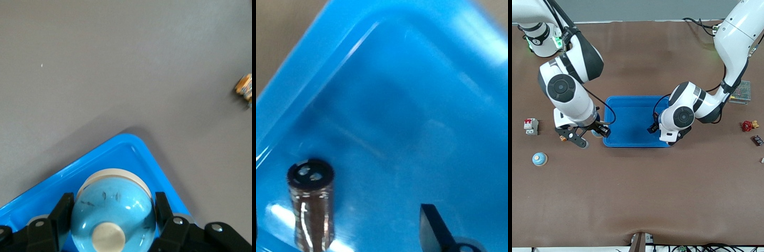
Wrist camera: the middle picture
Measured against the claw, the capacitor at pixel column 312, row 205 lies left.
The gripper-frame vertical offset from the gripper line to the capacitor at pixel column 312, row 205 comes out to 0.009 meters up.
